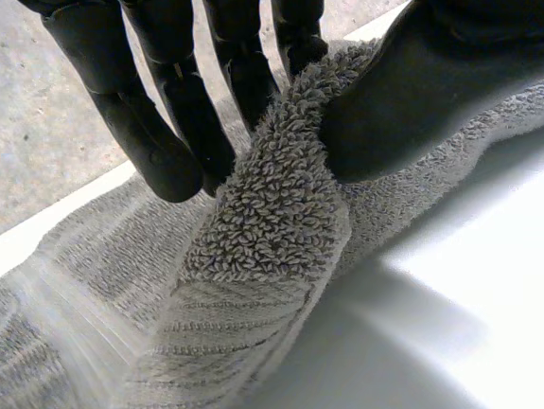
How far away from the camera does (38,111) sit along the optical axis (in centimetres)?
53.1

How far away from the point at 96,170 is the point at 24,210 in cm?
11.4

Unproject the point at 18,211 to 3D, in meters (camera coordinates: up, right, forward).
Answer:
(-0.010, -0.371, 0.549)

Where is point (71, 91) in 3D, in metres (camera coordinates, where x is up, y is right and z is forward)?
(0.164, -0.291, 0.542)

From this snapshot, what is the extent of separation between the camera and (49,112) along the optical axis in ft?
1.761

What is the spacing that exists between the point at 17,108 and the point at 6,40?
0.087 metres

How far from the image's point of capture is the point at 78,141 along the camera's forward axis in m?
0.563

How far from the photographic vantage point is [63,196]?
22.47 inches

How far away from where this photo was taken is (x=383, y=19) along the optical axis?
722 millimetres

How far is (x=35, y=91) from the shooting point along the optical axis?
0.523 meters

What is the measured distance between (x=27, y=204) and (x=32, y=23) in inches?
9.89

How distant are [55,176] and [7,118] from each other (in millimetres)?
97

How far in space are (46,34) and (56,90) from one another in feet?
0.242

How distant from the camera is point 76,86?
0.544 m

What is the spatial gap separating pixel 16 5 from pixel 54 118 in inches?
5.83

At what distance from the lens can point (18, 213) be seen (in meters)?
0.550

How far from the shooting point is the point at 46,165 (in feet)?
1.810

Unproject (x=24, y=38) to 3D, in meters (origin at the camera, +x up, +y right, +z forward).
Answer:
(0.224, -0.333, 0.503)
